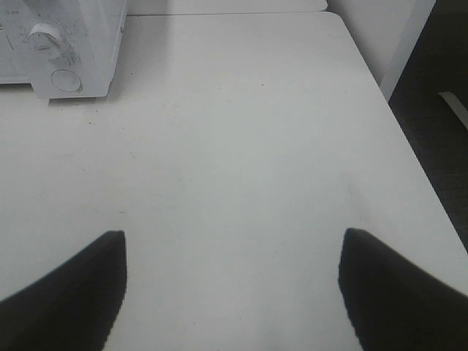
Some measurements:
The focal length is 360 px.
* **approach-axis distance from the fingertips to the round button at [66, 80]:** 390 mm
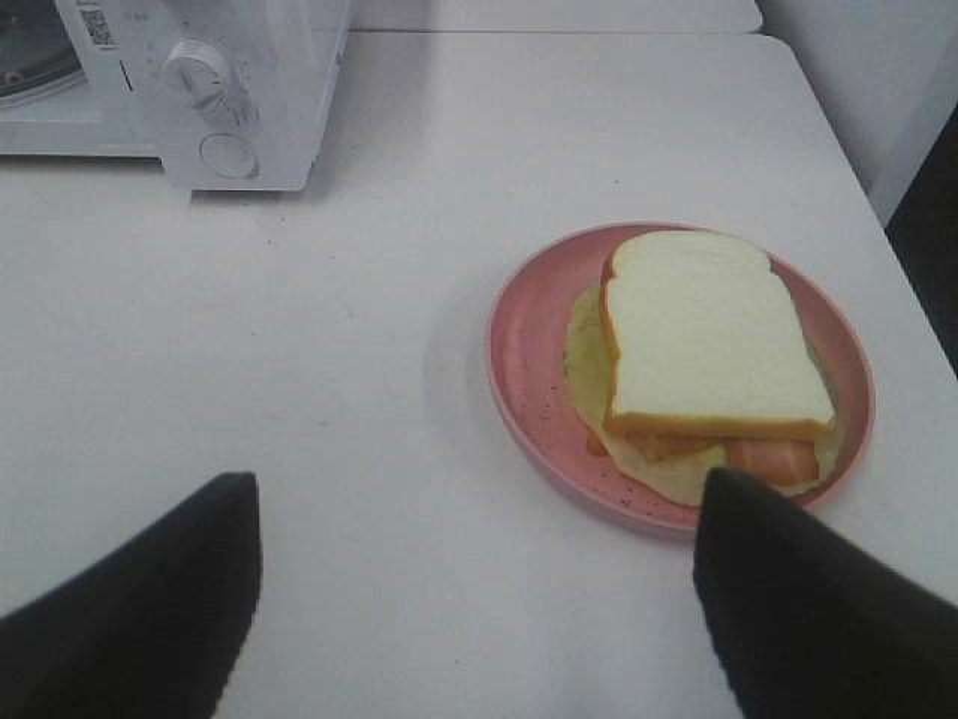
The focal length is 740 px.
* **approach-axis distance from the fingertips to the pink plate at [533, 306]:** 328 mm
